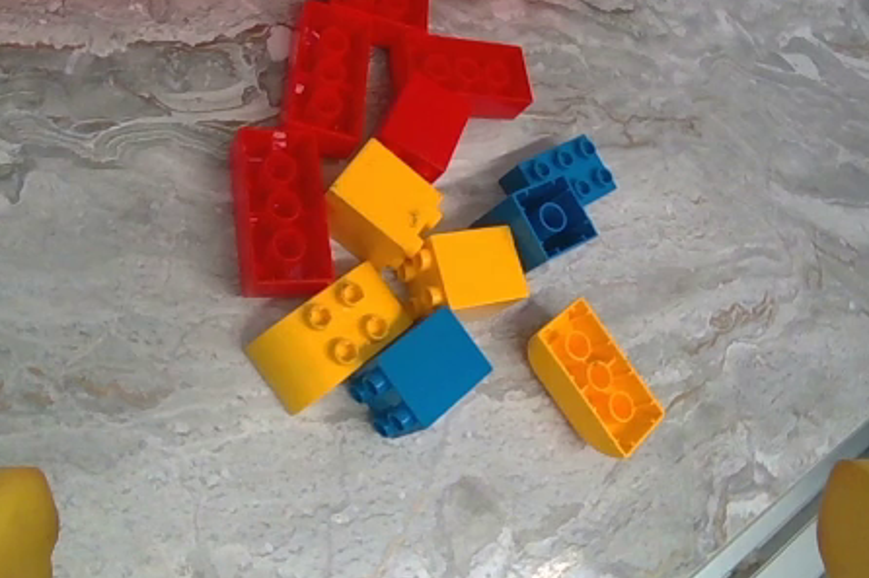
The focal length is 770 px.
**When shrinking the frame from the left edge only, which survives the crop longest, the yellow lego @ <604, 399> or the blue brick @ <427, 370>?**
The yellow lego

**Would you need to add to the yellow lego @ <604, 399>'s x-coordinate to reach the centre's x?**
No

